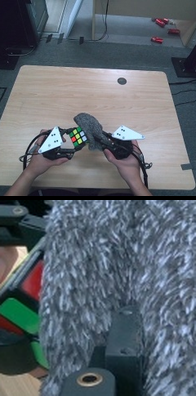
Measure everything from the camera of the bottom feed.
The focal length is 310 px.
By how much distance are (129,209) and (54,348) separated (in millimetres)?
53

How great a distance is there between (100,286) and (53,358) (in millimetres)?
26

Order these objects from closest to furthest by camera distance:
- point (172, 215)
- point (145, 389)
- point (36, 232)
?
1. point (145, 389)
2. point (172, 215)
3. point (36, 232)

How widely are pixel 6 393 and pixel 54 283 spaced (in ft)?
0.665

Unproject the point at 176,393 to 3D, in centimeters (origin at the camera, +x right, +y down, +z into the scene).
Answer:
(1.9, 2.3, 7.0)

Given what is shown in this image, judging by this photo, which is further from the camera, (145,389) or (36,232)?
(36,232)

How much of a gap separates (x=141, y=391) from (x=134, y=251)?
0.046m

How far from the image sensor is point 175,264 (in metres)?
0.089

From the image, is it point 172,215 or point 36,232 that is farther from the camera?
point 36,232

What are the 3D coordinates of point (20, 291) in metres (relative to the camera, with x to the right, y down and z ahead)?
(-0.031, -0.002, 0.135)

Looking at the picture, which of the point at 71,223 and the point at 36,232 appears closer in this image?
the point at 71,223

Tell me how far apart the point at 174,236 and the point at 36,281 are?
0.068m

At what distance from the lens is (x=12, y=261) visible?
184 mm

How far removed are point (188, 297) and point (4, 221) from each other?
116mm

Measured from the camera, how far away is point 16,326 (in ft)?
0.460

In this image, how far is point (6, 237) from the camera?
0.570ft

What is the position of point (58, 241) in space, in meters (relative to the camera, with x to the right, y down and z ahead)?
(-0.012, -0.018, 0.103)

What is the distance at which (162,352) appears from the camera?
78 mm

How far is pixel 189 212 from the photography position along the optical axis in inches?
3.82

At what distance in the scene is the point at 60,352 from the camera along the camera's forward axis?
9.5cm

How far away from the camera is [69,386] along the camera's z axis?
65 mm

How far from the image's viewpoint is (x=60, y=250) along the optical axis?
0.101 m

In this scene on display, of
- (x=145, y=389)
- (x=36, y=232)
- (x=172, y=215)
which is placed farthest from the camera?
(x=36, y=232)
